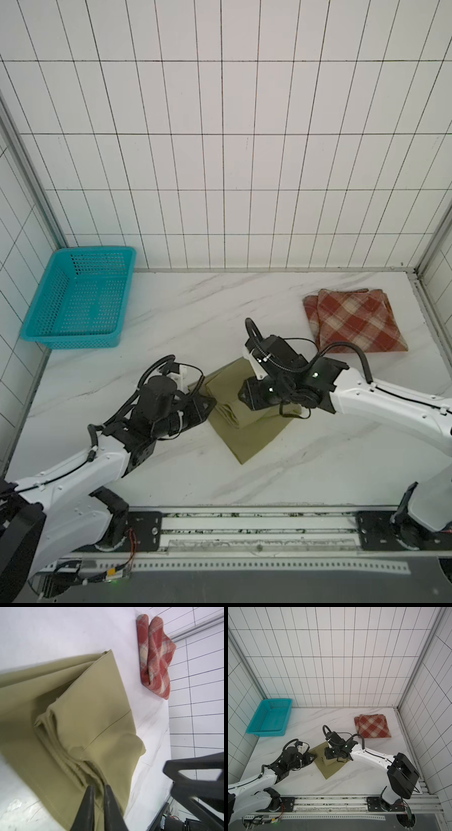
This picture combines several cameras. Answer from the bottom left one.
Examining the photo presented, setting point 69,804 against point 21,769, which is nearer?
point 21,769

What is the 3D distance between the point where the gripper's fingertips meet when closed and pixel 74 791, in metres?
0.073

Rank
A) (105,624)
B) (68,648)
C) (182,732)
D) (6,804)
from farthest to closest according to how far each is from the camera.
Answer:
(182,732) → (105,624) → (68,648) → (6,804)

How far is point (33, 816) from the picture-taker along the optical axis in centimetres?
12.0

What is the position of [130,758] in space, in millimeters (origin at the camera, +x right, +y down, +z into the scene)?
(31, 62, 220)

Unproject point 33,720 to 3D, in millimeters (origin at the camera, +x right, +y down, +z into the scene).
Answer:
(-80, 2, 118)

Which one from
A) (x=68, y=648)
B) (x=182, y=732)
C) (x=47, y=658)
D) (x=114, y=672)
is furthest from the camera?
(x=182, y=732)

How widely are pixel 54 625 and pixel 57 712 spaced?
4.61 inches

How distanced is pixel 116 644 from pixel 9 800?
1.027 feet

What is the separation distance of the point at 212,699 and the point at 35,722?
76.7cm

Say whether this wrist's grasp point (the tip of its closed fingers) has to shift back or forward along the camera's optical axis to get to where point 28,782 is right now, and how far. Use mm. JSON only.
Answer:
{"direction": "forward", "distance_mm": 20}

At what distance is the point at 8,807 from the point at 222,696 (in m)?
0.809

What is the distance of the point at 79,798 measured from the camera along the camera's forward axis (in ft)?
0.510

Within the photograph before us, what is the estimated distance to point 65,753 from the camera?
130 millimetres

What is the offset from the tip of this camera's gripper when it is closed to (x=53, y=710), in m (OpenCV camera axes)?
(-0.042, -0.058, 0.017)

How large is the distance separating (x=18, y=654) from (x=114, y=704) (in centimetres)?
14.3

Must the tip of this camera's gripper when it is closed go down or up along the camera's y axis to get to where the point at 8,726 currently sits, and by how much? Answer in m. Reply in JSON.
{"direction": "up", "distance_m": 0.044}

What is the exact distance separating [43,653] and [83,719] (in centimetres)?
8.6

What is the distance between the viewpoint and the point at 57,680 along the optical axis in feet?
0.436

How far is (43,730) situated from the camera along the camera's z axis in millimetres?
120

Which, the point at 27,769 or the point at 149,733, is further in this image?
the point at 149,733

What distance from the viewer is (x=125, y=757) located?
214 millimetres

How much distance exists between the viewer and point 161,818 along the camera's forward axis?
1.469 feet

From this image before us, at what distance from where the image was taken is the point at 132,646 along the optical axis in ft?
1.198

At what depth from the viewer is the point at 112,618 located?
0.918 feet

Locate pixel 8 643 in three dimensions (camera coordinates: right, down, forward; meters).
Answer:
(-0.100, -0.069, 0.109)

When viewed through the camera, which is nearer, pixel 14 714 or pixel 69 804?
pixel 14 714
